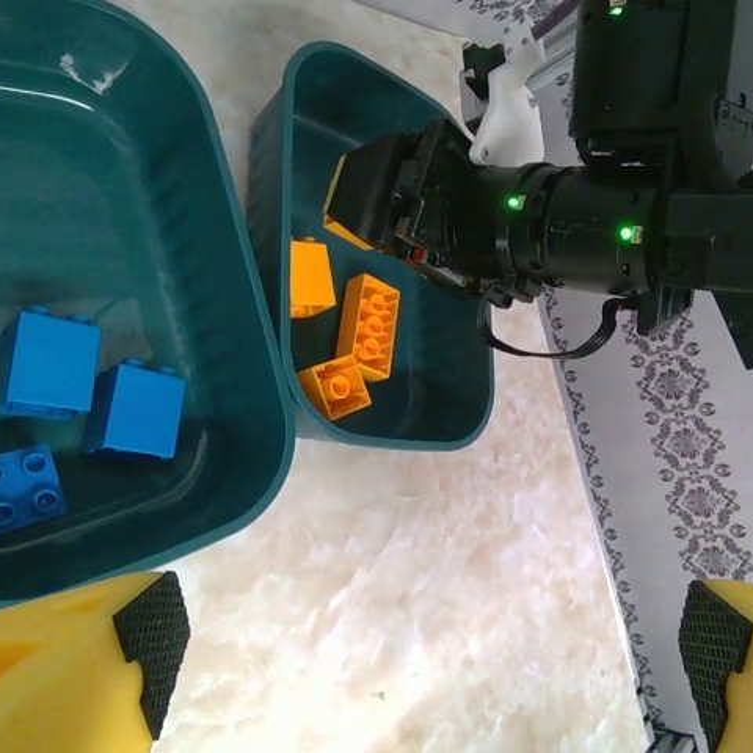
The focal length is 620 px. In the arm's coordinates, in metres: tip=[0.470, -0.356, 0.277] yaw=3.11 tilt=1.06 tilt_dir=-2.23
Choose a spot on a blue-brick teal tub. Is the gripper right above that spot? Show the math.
Blue-brick teal tub: at (236, 392)
Spot straight below the gripper: (3, 591)
Error right in the picture ≈ 0.075 m
Error up in the picture ≈ 0.096 m
Picture right, in the arm's axes = (cos(yaw), sin(yaw)) = (cos(3.11), sin(3.11)) = (-1.000, 0.032)
Picture up, in the arm's axes = (-sin(yaw), cos(yaw)) = (-0.032, -1.000)
Move = error right · picture right + error up · picture up = 0.075 · (-1.000, 0.032) + 0.096 · (-0.032, -1.000) = (-0.078, -0.094) m
Target = tip + move = (0.470, -0.356) + (-0.078, -0.094) = (0.392, -0.450) m
Length of the move = √((-0.078)² + (-0.094)²) = 0.122 m
Lined up (within 0.02 m)? 0.122 ≥ 0.02, so no
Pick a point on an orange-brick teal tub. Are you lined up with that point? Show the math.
Orange-brick teal tub: at (407, 424)
Spot straight below the gripper: (3, 591)
Error right in the picture ≈ 0.219 m
Error up in the picture ≈ 0.113 m
Picture right, in the arm's axes = (cos(yaw), sin(yaw)) = (cos(3.11), sin(3.11)) = (-1.000, 0.032)
Picture up, in the arm's axes = (-sin(yaw), cos(yaw)) = (-0.032, -1.000)
Move = error right · picture right + error up · picture up = 0.219 · (-1.000, 0.032) + 0.113 · (-0.032, -1.000) = (-0.223, -0.106) m
Target = tip + move = (0.470, -0.356) + (-0.223, -0.106) = (0.247, -0.462) m
Length of the move = √((-0.223)² + (-0.106)²) = 0.247 m
Lined up (within 0.02 m)? 0.247 ≥ 0.02, so no
